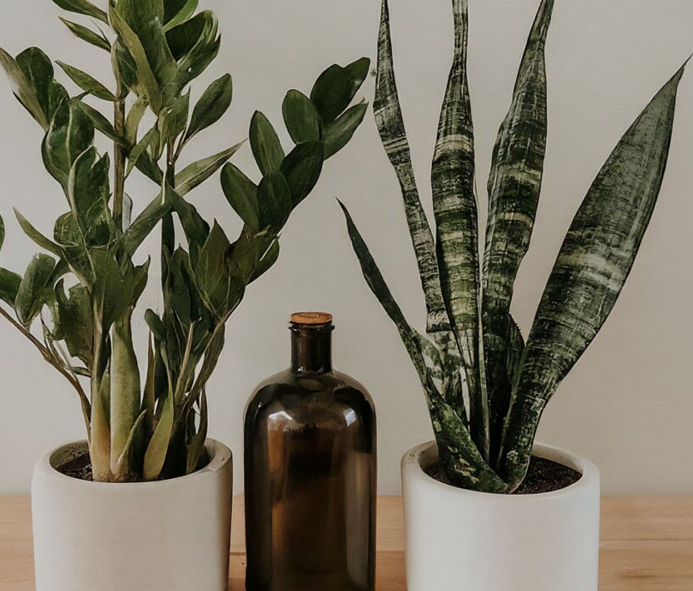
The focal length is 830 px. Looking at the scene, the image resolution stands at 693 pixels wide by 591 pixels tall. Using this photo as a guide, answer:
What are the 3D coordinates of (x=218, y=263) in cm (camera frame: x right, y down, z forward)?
(-9, -2, 57)

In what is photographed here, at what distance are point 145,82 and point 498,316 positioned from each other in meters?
0.31

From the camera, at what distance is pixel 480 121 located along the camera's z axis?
2.77 feet

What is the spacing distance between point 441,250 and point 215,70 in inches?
13.2

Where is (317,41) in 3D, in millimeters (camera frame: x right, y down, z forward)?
(-29, -255, 831)

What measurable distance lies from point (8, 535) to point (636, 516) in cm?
61

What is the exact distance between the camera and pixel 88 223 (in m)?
0.54

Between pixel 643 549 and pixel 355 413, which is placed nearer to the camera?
pixel 355 413

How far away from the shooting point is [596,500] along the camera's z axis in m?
0.62

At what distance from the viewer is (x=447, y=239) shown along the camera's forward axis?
62cm

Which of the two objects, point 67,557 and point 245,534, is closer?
point 67,557

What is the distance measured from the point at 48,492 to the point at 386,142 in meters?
0.35

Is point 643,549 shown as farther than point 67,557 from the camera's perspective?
Yes

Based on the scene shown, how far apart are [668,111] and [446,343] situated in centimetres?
23

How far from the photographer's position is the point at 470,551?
1.97 ft

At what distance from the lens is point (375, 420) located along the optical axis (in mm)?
650

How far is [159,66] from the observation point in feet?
1.78

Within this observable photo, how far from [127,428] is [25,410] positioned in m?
0.32

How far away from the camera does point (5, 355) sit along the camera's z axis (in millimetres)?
858

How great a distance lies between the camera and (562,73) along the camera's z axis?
0.85m

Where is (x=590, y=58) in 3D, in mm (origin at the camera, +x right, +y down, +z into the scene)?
(246, -239, 846)
